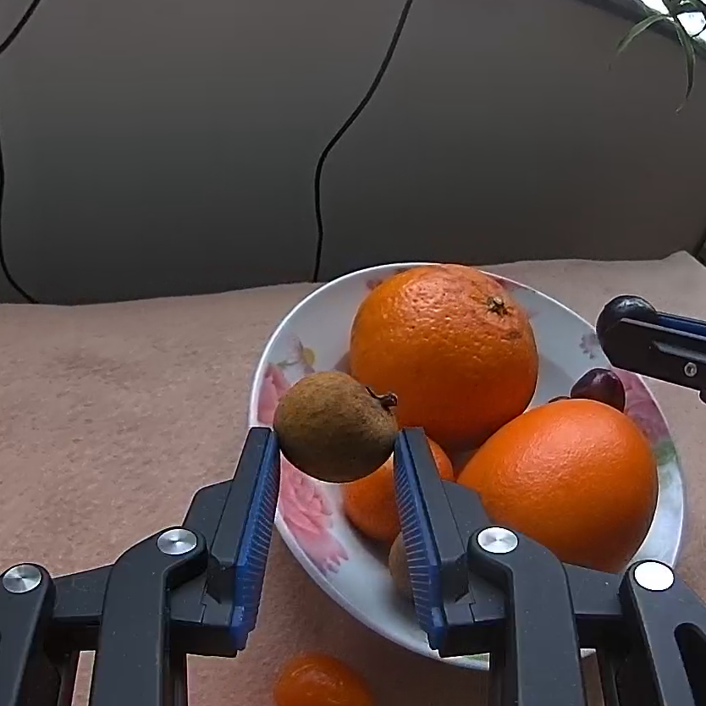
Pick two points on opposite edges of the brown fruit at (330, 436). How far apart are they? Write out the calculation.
Actual span ≈ 2.5 cm
Opposite edges: (312, 478), (356, 380)
Apparent span = √((356 − 312)² + (478 − 380)²) = 107 px
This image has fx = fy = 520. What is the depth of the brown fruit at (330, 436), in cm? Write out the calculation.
Depth = focal length × actual span ÷ apparent span = 520 × 2.5 ÷ 107 = 12.1 cm
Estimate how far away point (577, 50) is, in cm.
37.6
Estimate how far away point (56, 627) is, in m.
0.060
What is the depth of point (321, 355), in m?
0.198
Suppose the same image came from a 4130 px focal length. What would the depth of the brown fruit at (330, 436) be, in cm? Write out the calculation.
Depth = focal length × actual span ÷ apparent span = 4130 × 2.5 ÷ 107 = 96.5 cm
